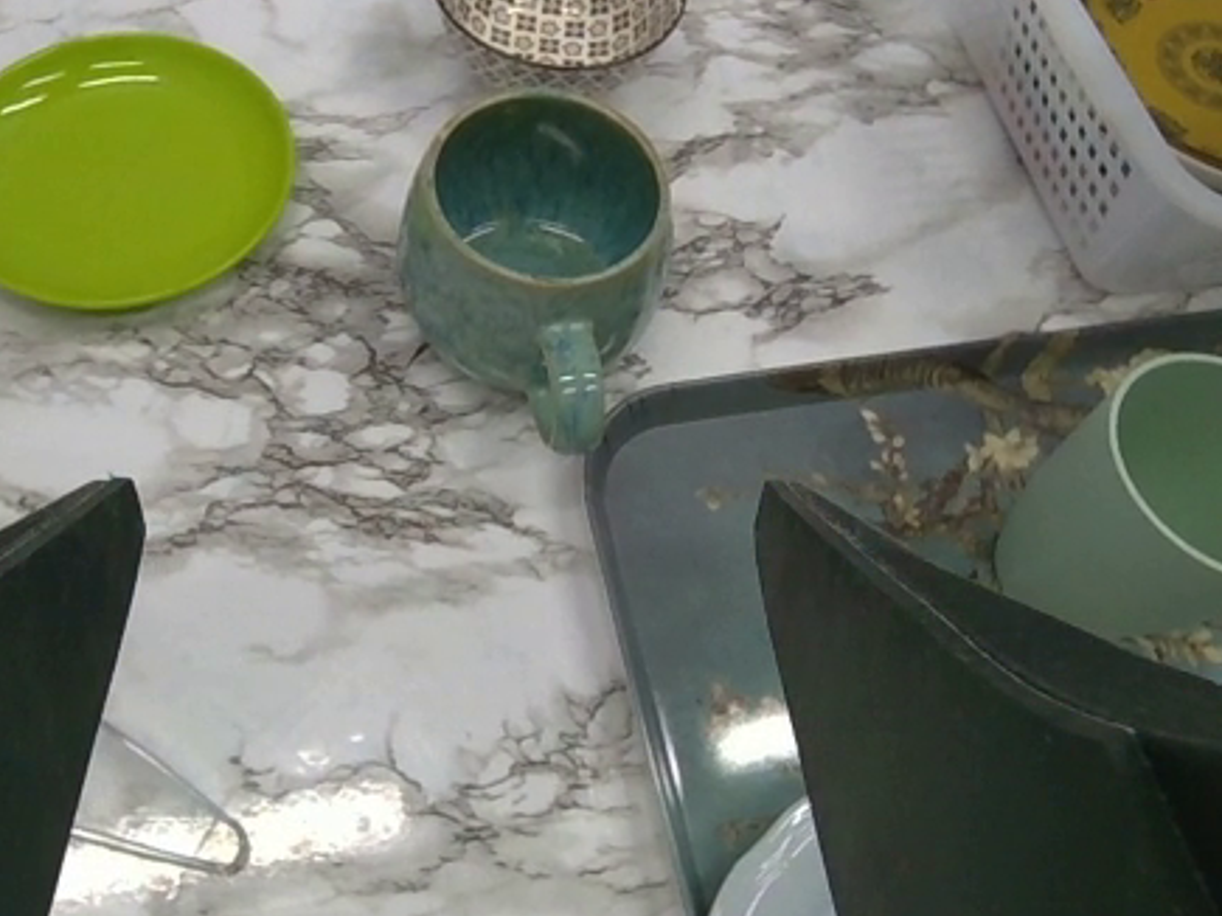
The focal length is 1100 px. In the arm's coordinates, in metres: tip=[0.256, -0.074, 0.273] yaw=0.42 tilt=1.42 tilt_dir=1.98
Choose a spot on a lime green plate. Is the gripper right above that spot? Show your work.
Lime green plate: pixel (113, 172)
Going straight down, the gripper lands at: (412, 822)
Gap right in the picture: about -0.142 m
Gap up in the picture: about 0.266 m
Picture right, in the arm's axes = (cos(yaw), sin(yaw)) = (cos(0.42), sin(0.42)) = (0.913, 0.408)
Picture up, in the arm's axes = (-sin(yaw), cos(yaw)) = (-0.408, 0.913)
Move = gap right * picture right + gap up * picture up = -0.142 * (0.913, 0.408) + 0.266 * (-0.408, 0.913) = (-0.238, 0.185) m
New position = tip + move = (0.256, -0.074) + (-0.238, 0.185) = (0.018, 0.111) m
Distance to move = sqrt((-0.238)^2 + 0.185^2) = 0.301 m
Lined up (within 0.02 m)? 0.301 >= 0.02, so no
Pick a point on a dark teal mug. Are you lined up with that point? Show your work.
Dark teal mug: pixel (537, 229)
Going straight down, the gripper lands at: (412, 822)
Gap right in the picture: about 0.046 m
Gap up in the picture: about 0.237 m
Picture right, in the arm's axes = (cos(yaw), sin(yaw)) = (cos(0.42), sin(0.42)) = (0.913, 0.408)
Picture up, in the arm's axes = (-sin(yaw), cos(yaw)) = (-0.408, 0.913)
Move = gap right * picture right + gap up * picture up = 0.046 * (0.913, 0.408) + 0.237 * (-0.408, 0.913) = (-0.055, 0.235) m
New position = tip + move = (0.256, -0.074) + (-0.055, 0.235) = (0.201, 0.161) m
Distance to move = sqrt((-0.055)^2 + 0.235^2) = 0.241 m
Lined up (within 0.02 m)? 0.241 >= 0.02, so no
